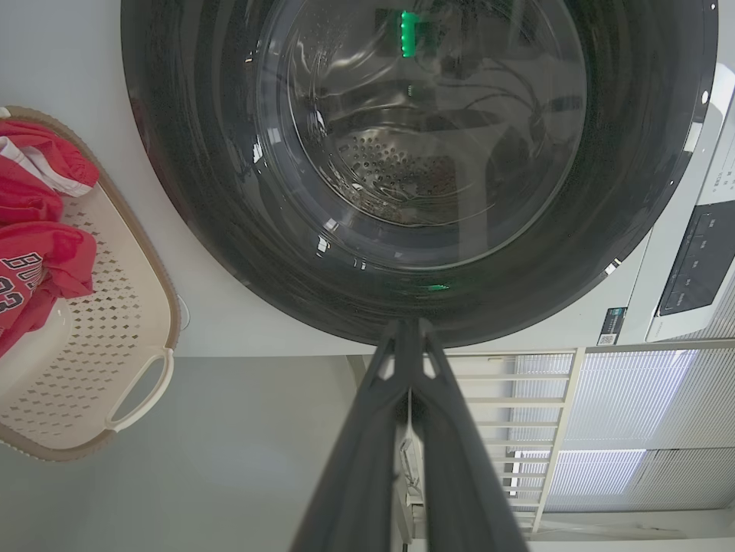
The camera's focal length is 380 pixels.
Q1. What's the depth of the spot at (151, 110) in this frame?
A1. 35.7 centimetres

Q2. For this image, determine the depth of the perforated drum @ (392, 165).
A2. 41.3 centimetres

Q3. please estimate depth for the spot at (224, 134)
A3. 36.9 centimetres

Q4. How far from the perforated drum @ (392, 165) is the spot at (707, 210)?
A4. 35.8 centimetres

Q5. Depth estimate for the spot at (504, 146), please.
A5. 36.9 centimetres

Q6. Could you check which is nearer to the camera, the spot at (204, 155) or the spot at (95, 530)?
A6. the spot at (204, 155)

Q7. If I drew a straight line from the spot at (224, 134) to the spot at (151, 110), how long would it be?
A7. 6.4 centimetres

